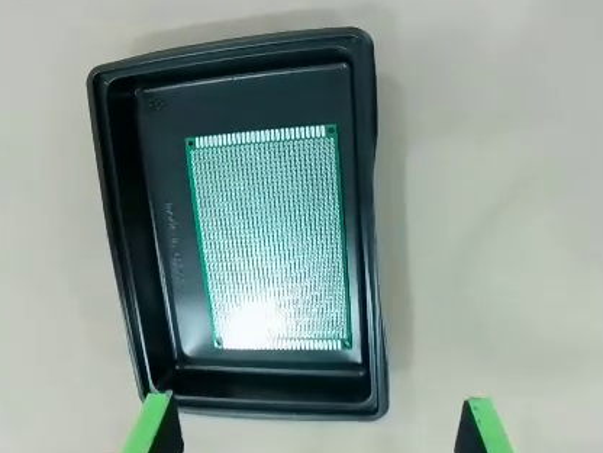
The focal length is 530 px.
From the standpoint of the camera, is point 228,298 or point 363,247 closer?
point 363,247

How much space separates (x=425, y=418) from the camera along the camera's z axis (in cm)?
27.9

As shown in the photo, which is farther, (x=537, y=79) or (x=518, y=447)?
(x=518, y=447)

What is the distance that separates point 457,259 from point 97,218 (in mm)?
204

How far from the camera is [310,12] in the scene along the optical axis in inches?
9.44

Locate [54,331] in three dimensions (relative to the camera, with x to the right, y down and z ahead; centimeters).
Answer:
(-16.8, 6.9, 32.1)

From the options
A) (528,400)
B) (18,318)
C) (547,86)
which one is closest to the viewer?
(547,86)

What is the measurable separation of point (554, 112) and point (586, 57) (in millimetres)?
33

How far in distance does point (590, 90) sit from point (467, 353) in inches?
5.94

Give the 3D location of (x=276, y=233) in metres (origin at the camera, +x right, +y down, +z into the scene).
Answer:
(-0.013, 0.003, 0.270)

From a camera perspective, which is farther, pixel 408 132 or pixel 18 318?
pixel 18 318

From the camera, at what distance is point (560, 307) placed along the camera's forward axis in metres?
0.25

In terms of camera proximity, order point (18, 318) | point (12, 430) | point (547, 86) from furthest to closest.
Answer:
point (12, 430), point (18, 318), point (547, 86)

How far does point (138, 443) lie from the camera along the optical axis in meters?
0.11

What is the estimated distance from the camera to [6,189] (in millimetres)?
302

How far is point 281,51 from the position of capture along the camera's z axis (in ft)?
0.73

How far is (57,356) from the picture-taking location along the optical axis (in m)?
0.33

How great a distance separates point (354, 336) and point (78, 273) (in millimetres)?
173

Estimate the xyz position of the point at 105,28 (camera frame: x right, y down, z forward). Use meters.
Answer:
(-0.109, -0.112, 0.263)

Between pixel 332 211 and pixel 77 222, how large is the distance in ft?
0.51

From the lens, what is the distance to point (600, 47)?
0.21 m

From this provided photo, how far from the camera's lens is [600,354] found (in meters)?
0.25

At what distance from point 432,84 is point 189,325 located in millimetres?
187
